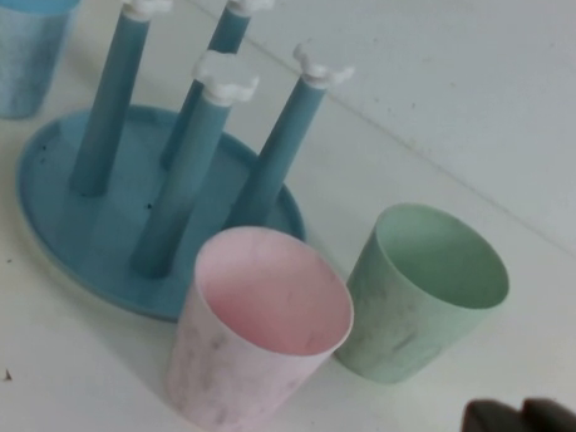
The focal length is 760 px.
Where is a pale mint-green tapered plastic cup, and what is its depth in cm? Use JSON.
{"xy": [423, 293], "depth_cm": 38.0}
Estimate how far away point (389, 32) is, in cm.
62.2
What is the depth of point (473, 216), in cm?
61.5
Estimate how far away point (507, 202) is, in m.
0.64
